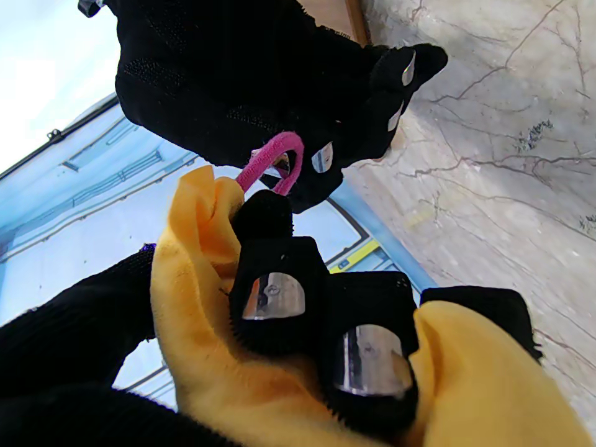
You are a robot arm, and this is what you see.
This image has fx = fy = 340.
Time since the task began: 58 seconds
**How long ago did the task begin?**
The task began 58 seconds ago.

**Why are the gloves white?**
The gloves aren't white; they are black with shiny metallic plates on the fingers.

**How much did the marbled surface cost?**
I can't tell its price from the photo.

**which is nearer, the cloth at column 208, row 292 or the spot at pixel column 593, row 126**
the cloth at column 208, row 292

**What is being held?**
A yellow cloth with a pink loop

